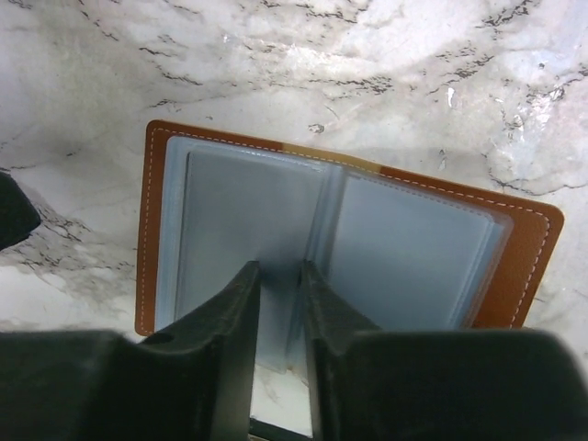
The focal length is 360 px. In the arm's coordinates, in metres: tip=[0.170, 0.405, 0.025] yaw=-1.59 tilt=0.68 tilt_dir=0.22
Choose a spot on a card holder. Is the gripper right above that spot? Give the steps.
Card holder: pixel (154, 221)
Where the gripper would land: (283, 267)
Gap right in the picture ≈ -0.061 m
Gap up in the picture ≈ 0.017 m
Picture right, in the arm's axes = (cos(yaw), sin(yaw)) = (cos(-1.59), sin(-1.59)) = (-0.019, -1.000)
Picture up, in the arm's axes = (-sin(yaw), cos(yaw)) = (1.000, -0.019)
Move = gap right × picture right + gap up × picture up = -0.061 × (-0.019, -1.000) + 0.017 × (1.000, -0.019) = (0.018, 0.061) m
New position = tip + move = (0.170, 0.405) + (0.018, 0.061) = (0.188, 0.466) m
Distance to move = √(0.018² + 0.061²) = 0.064 m
Lined up (within 0.02 m)? 0.064 ≥ 0.02, so no
